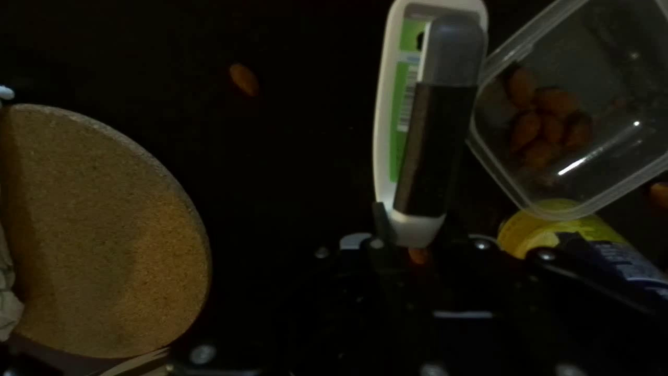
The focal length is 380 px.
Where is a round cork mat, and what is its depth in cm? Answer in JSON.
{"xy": [120, 235], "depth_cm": 23.1}
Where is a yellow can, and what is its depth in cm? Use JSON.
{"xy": [615, 250], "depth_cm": 16.1}
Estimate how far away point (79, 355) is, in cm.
28.5
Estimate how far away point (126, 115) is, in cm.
21.0
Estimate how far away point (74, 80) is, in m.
0.204
